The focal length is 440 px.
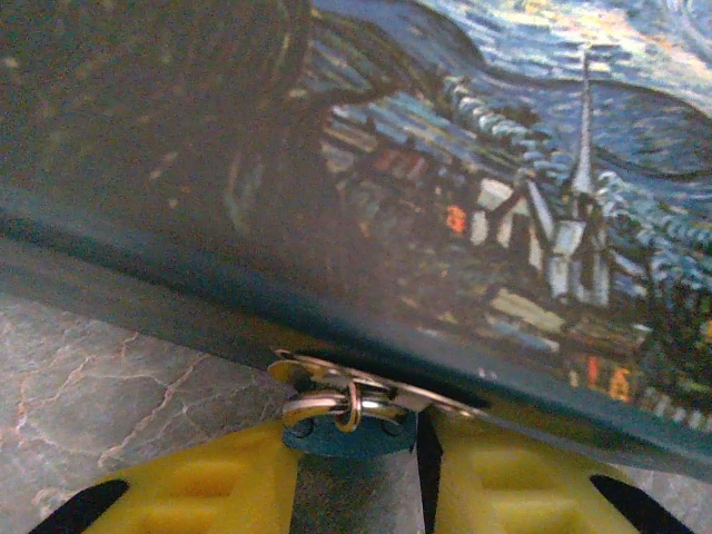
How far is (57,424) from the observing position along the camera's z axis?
0.292 feet

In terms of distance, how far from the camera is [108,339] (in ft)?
0.316

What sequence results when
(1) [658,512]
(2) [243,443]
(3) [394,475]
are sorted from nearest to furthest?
(1) [658,512] → (2) [243,443] → (3) [394,475]

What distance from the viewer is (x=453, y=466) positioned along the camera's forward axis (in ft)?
0.219

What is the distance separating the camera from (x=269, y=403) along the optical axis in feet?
0.341

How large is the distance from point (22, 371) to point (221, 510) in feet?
0.200

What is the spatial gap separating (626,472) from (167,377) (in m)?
0.135

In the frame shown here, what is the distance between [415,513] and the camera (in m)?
0.108

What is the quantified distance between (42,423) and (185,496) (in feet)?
0.156

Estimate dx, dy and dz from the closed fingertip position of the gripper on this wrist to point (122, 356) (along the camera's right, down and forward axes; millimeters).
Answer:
(-52, -15, 3)

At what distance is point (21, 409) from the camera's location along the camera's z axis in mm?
88

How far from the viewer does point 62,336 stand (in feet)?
0.307

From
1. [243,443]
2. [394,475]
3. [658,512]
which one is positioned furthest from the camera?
[394,475]

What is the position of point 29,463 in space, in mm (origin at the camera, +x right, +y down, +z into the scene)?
(-64, 39, 86)

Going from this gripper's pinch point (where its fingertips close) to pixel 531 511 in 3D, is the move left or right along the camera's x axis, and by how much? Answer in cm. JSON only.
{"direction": "right", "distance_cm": 2.3}

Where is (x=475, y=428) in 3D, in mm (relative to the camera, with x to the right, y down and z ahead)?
(23, 29, 78)

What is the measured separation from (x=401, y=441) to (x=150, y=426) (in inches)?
2.14

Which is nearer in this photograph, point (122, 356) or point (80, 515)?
point (80, 515)

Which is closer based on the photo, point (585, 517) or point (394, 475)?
point (585, 517)

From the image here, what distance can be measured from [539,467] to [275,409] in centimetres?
6.0

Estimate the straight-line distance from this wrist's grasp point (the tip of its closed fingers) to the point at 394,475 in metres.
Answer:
0.025

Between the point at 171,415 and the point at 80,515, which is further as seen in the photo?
the point at 171,415

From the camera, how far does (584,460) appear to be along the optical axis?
6.7 centimetres

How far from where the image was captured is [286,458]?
0.081m

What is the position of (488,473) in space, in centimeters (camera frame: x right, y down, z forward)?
(2.2, 3.3, 6.9)
